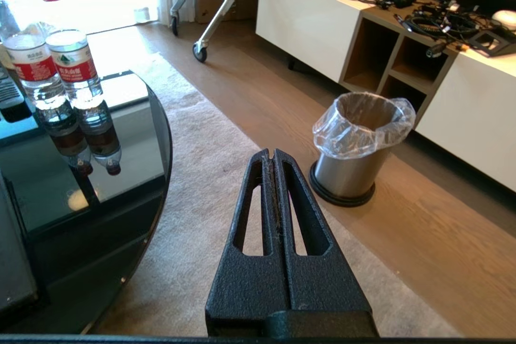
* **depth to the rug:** 782mm.
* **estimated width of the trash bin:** 227mm.
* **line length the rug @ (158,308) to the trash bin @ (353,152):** 631mm.
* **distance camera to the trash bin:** 795mm.
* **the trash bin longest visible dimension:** 363mm.
